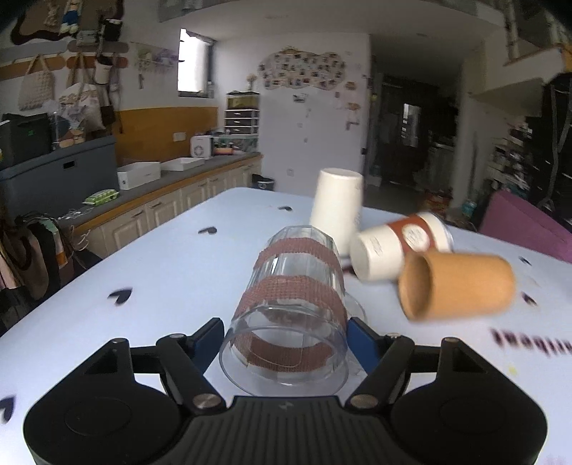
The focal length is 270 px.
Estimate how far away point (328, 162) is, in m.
2.499
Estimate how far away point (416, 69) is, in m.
2.514
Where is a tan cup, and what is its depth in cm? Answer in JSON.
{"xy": [455, 287], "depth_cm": 20.1}
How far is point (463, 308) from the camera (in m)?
0.207
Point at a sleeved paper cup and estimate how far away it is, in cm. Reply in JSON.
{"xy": [396, 250], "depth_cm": 25.7}
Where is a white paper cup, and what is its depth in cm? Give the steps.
Location: (335, 209)
Edge pixels: (312, 208), (360, 216)
Size in pixels = √((360 - 312)² + (216 - 208)²) = 49 px
Physical size ≈ 6.1 cm
Depth = focal length · physical size / size in pixels = 270 · 6.1 / 49 = 33.6 cm
